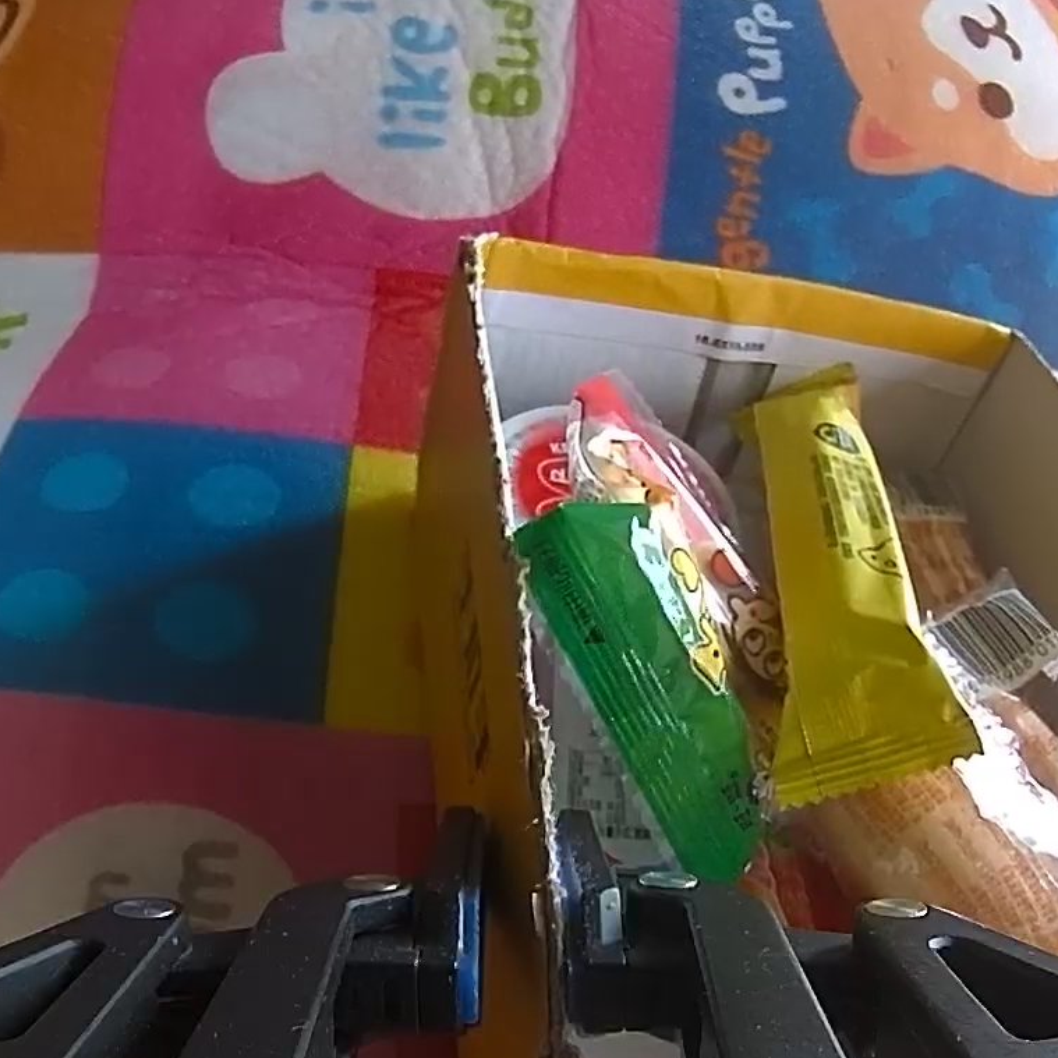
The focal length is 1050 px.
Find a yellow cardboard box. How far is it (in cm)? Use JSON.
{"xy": [958, 402], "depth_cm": 26.4}
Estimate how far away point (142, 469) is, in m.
0.271
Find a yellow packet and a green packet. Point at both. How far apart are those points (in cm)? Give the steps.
Yellow packet: at (871, 710), depth ≈ 16.2 cm
Green packet: at (625, 615), depth ≈ 15.6 cm
Gap in the image plane ≈ 4.4 cm
Depth gap = 16.2 - 15.6 = 0.6 cm
Straight-line distance = √(gap in the image plane² + depth gap²) = √(4.4² + 0.6²) = 4.4 cm
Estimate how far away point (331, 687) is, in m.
0.232
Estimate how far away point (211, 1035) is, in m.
0.070
